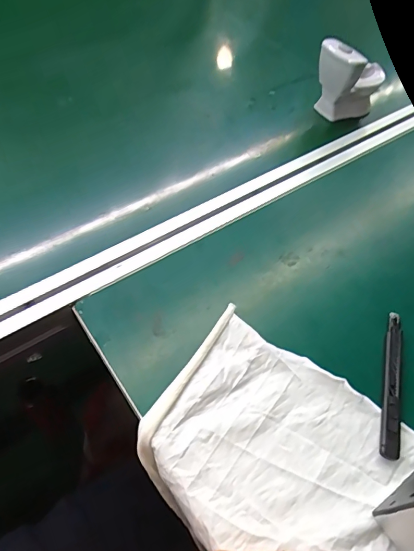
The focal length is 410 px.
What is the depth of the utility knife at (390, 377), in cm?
37.0
